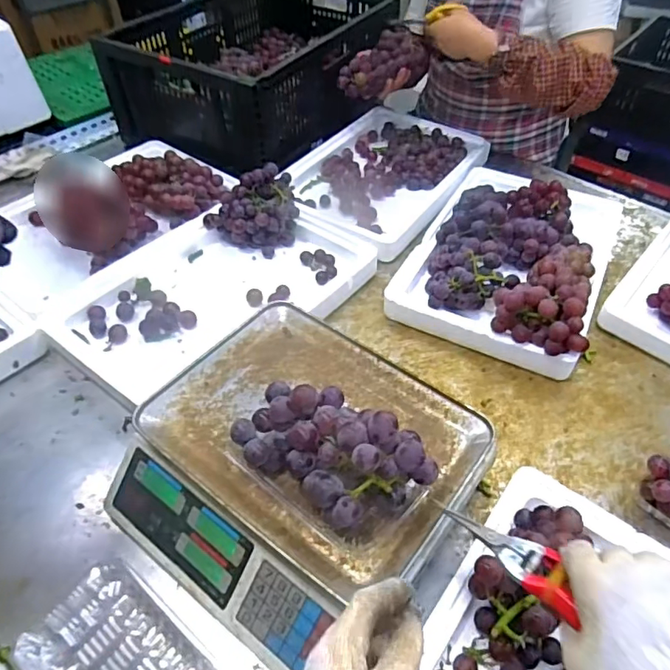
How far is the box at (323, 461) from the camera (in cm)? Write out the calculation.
Edges: (264, 391), (412, 506)
Real size ≈ 17.6 cm
Size in the image = √((412 - 264)² + (506 - 391)²) = 187 px
Focal length ≈ 520 px
Distance from the camera = focal length × real size / size in the image = 520 × 17.6 / 187 = 48.9 cm
